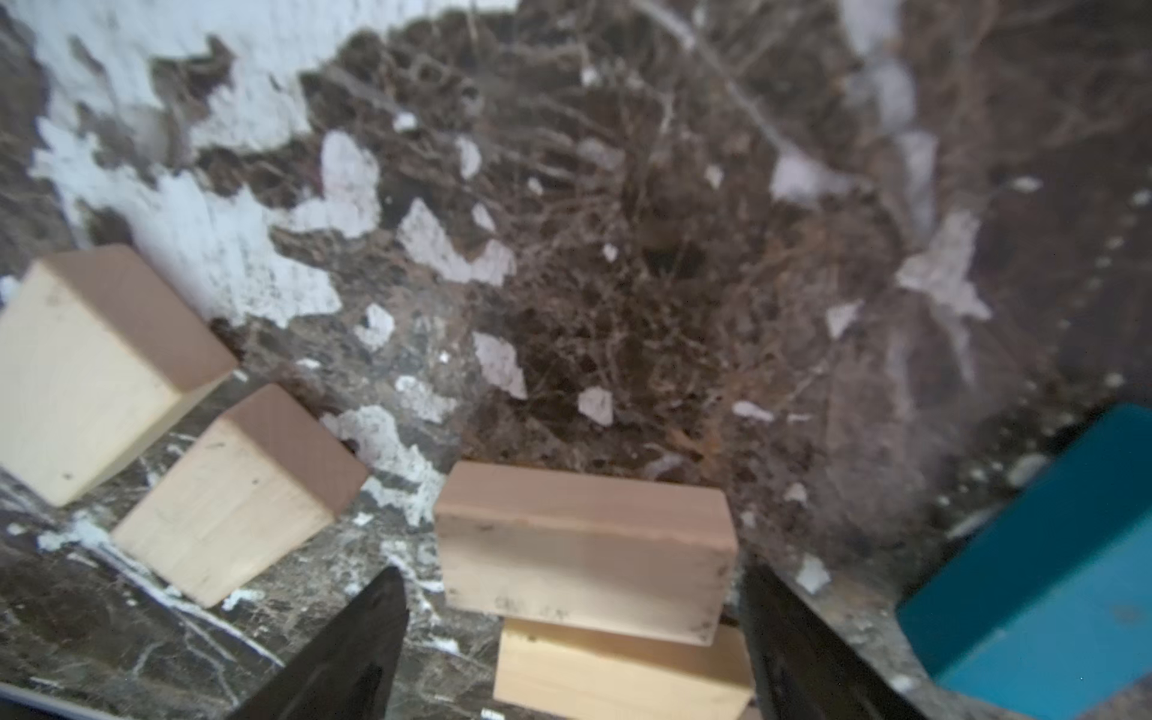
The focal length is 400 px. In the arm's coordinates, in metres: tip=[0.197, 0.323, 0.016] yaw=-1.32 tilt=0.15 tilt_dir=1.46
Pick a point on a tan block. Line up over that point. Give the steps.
Tan block: at (587, 541)
Going straight down, the gripper lands at: (574, 591)
Offset right in the picture ≈ 0.004 m
Offset up in the picture ≈ 0.023 m
Picture right, in the arm's axes = (cos(yaw), sin(yaw)) = (cos(-1.32), sin(-1.32)) = (0.248, -0.969)
Picture up, in the arm's axes = (-sin(yaw), cos(yaw)) = (0.969, 0.248)
Move = offset right × picture right + offset up × picture up = 0.004 × (0.248, -0.969) + 0.023 × (0.969, 0.248) = (0.023, 0.002) m
Target = tip + move = (0.197, 0.323) + (0.023, 0.002) = (0.220, 0.325) m
Distance to move = √(0.023² + 0.002²) = 0.023 m
Already lined up (within 0.02 m)? 0.023 ≥ 0.02, so no
